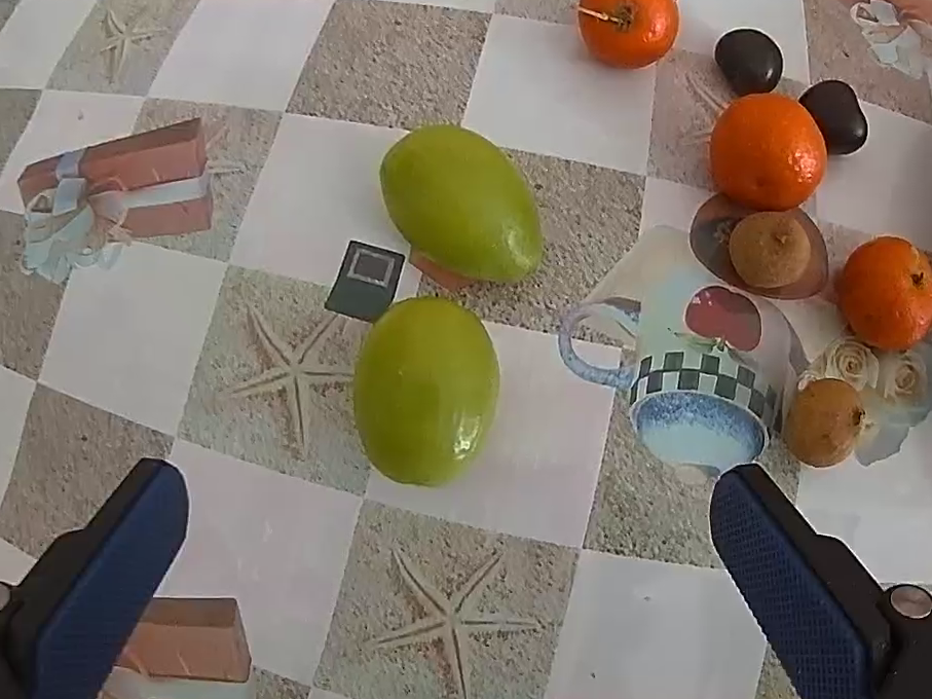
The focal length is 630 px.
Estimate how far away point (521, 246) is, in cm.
18.0
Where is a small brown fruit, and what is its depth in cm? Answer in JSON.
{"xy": [829, 415], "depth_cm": 15.6}
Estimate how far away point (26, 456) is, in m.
0.19
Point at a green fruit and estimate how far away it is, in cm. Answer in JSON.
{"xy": [423, 373], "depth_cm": 15.9}
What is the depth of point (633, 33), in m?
0.20
